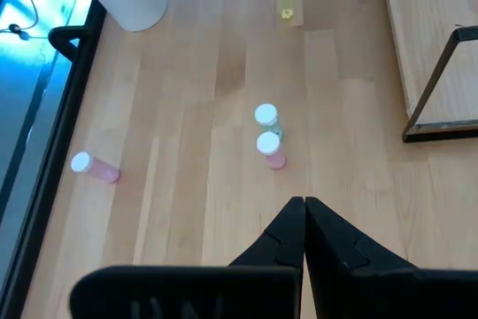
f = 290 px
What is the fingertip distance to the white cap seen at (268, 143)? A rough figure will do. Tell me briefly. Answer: I estimate 9 in.
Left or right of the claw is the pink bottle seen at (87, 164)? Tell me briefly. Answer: Left.
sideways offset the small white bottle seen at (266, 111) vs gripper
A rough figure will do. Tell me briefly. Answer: Close to 1 in to the left.
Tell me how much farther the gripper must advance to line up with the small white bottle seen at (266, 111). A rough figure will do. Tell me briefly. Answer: Roughly 10 in ahead of the tips.
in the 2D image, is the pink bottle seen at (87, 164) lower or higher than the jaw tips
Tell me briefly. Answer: In the 2D image, the pink bottle seen at (87, 164) appears higher than the jaw tips.
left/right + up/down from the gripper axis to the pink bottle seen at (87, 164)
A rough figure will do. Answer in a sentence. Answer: The gripper should go 10 in to the left and 3 in down.
